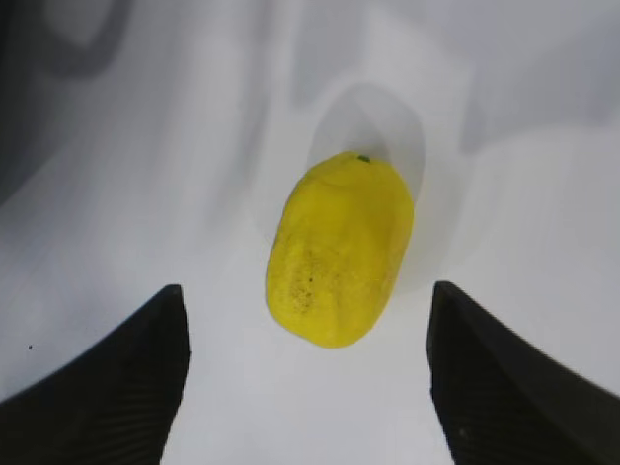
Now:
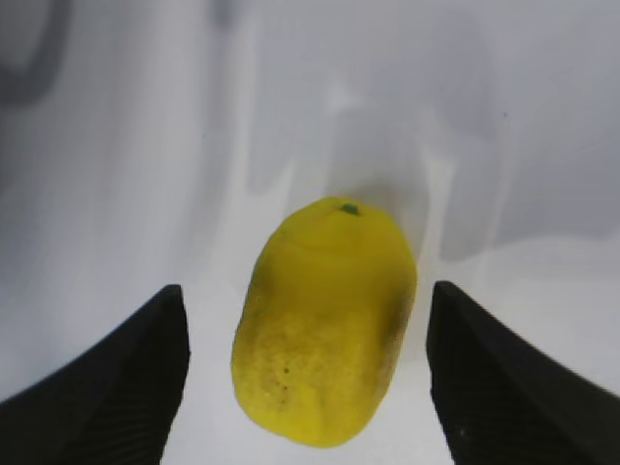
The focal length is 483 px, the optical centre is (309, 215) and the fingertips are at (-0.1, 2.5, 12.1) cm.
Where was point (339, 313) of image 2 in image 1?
[354, 234]
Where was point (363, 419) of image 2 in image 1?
[369, 321]
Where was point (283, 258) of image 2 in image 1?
[311, 192]
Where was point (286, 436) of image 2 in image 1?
[307, 338]
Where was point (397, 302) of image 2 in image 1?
[398, 228]
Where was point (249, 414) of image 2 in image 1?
[277, 319]
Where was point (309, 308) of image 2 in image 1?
[330, 230]
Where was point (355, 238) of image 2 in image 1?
[367, 179]
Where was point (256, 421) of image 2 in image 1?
[283, 324]
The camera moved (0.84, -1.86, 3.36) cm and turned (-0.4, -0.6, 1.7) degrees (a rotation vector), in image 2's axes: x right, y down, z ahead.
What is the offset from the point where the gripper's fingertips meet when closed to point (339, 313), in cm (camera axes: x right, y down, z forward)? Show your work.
Same point in image 1: (354, 234)
Lens distortion: small
With the camera's turn undone = (354, 234) rotated by (0.4, 0.6, -1.7) degrees = (360, 229)
Shift in y = 229 - 313 = -84 px
Pixels from centre = 229 - 215 = 14 px
Depth = (focal length × move down - pixels from centre × move ahead) / shift = (483 × (-1.86) - 14 × 3.36) / (-84) = (-898.38 - 47.04) / (-84) = -945.42 / (-84) = 11.3 cm
Right of the camera = (x - centre x) × depth / focal length = (339 - 309) × 11.3 / 483 = 0.7 cm
Down from the camera = (y - centre y) × depth / focal length = (313 - 215) × 11.3 / 483 = 2.3 cm
From the fingertips = (right, down, depth) - fingertips = (0.7, 2.3, 11.3) - (-0.1, 2.5, 12.1) = (0.8, -0.2, -0.8) cm
Between the fingers? yes
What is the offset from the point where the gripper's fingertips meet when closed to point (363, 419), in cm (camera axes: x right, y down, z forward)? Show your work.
Same point in image 1: (369, 321)
Lens distortion: small
With the camera's turn undone = (369, 321) rotated by (0.4, 0.6, -1.7) degrees = (377, 316)
Shift in y = 316 - 419 = -103 px
Pixels from centre = 316 - 215 = 101 px
Depth = (focal length × move down - pixels from centre × move ahead) / shift = (483 × (-1.86) - 101 × 3.36) / (-103) = (-898.38 - 339.36) / (-103) = -1237.74 / (-103) = 12.0 cm
Right of the camera = (x - centre x) × depth / focal length = (363 - 309) × 12.0 / 483 = 1.3 cm
Down from the camera = (y - centre y) × depth / focal length = (419 - 215) × 12.0 / 483 = 5.1 cm
From the fingertips = (right, down, depth) - fingertips = (1.3, 5.1, 12.0) - (-0.1, 2.5, 12.1) = (1.4, 2.6, -0.1) cm
Between the fingers? no
